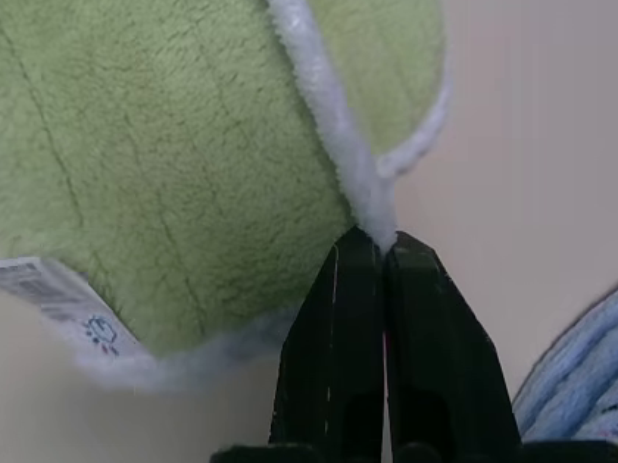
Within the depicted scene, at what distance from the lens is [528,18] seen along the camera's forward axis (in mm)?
205

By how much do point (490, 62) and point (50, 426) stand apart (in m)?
0.174

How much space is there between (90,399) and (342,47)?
0.110 meters

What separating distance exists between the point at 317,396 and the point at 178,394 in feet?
0.270

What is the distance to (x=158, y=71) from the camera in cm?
13.3

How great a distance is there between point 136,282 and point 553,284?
153mm

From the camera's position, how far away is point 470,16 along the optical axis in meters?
0.194

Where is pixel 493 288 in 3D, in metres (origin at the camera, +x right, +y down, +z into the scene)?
(0.064, 0.020, 0.201)

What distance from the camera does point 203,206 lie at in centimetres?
13.8

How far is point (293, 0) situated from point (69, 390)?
0.357 feet

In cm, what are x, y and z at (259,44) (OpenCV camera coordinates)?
(-1.2, -4.5, 13.8)

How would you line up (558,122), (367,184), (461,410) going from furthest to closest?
(558,122), (367,184), (461,410)

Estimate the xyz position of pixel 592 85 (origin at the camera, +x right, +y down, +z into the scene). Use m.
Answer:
(0.110, -0.056, 0.219)

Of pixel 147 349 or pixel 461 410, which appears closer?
pixel 461 410

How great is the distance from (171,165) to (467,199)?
10.5cm

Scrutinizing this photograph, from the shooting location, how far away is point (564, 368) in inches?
7.76

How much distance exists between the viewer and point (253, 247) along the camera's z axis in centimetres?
14.1

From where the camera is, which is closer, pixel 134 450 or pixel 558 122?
pixel 134 450

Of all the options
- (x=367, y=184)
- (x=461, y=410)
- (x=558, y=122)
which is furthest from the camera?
(x=558, y=122)

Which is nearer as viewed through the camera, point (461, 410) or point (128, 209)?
point (461, 410)

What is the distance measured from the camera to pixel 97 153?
0.427ft

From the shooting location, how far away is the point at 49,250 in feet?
0.421

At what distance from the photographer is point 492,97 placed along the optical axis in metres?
0.199
